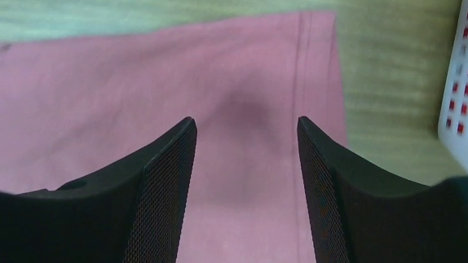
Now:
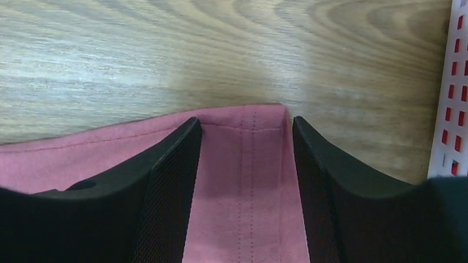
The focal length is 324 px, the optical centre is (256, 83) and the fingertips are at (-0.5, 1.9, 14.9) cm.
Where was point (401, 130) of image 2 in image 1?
[426, 36]
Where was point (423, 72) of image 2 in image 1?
out of view
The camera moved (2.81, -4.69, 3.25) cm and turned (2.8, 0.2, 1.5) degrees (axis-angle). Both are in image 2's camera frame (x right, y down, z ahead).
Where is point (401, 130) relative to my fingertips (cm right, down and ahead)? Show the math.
Same point in image 1: (426, 36)
Lens distortion: small
Without the rotation = (426, 36) rotated by (-2.8, -0.2, -1.5) degrees = (422, 48)
Shift in y = 48 − 130 = -82 px
Pixels from centre = 48 − 83 = -35 px
Depth = (focal length × move down − pixels from centre × move ahead) ÷ shift = (324 × (-4.69) − (-35) × 3.25) ÷ (-82) = (-1519.56 − (-113.75)) ÷ (-82) = -1405.81 ÷ (-82) = 17.1 cm
Right of the camera = (x − centre x) × depth ÷ focal length = (401 − 256) × 17.1 ÷ 324 = 7.7 cm
Down from the camera = (y − centre y) × depth ÷ focal length = (130 − 83) × 17.1 ÷ 324 = 2.5 cm
Offset = (right, down, depth) − fingertips = (7.7, 2.5, 17.1) − (-0.5, 1.9, 14.9) = (8.2, 0.6, 2.2) cm
Would closing now pinch that exact spot? no
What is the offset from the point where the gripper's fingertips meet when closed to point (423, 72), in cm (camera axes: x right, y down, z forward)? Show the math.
Same point in image 1: out of view, so can't triangulate
Depth by eye ≈ 16.7 cm
Right of the camera = (x − centre x) × depth ÷ focal length = (423 − 256) × 16.7 ÷ 324 = 8.6 cm
Down from the camera = (y − centre y) × depth ÷ focal length = (72 − 83) × 16.7 ÷ 324 = -0.6 cm
Offset = (right, down, depth) − fingertips = (8.6, -0.6, 16.7) − (-0.5, 1.9, 14.9) = (9.1, -2.5, 1.8) cm
Would closing now pinch that exact spot? no
